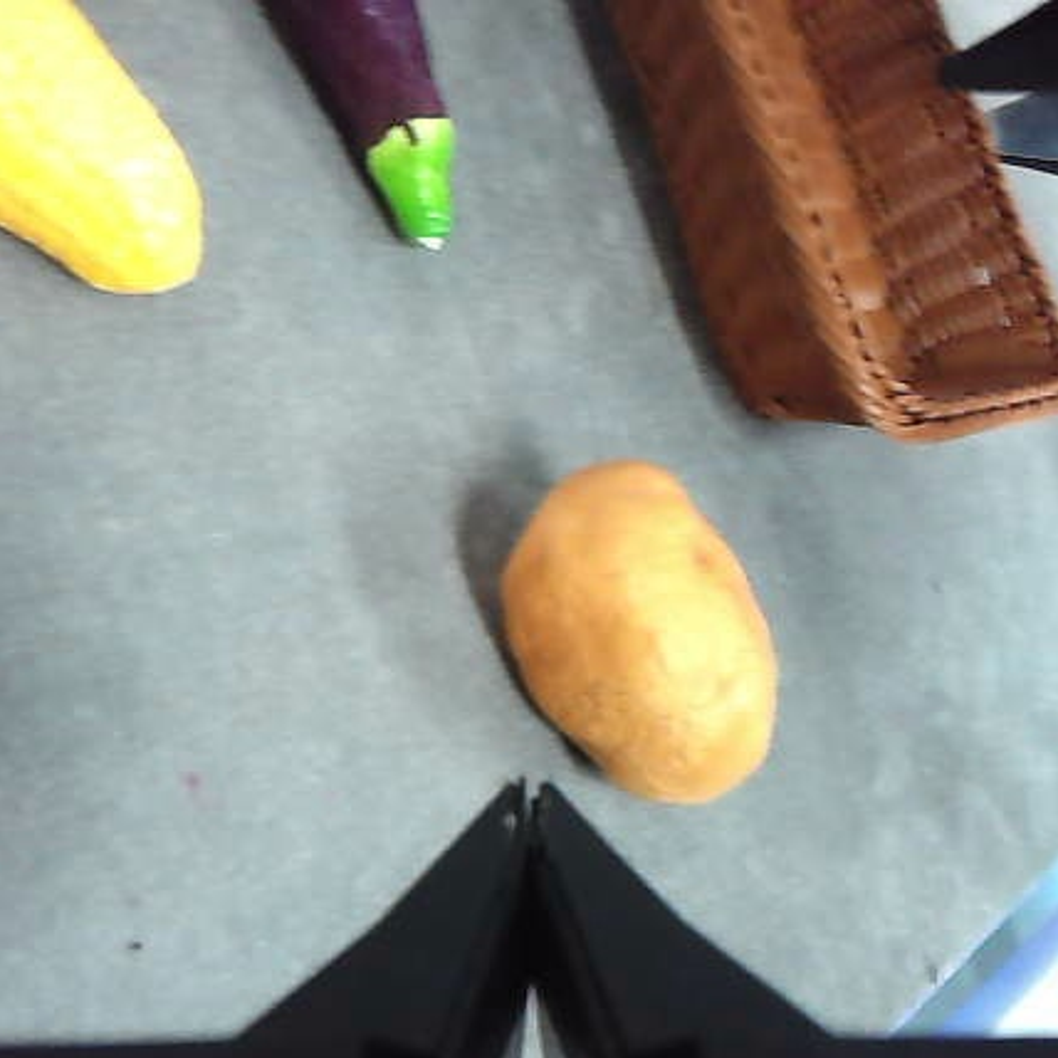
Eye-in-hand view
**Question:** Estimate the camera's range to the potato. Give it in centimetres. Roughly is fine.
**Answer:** It's about 27 centimetres away.

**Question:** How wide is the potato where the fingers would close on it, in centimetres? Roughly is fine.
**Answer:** 6 centimetres, roughly.

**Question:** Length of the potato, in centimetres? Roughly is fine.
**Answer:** It's 9 centimetres long.

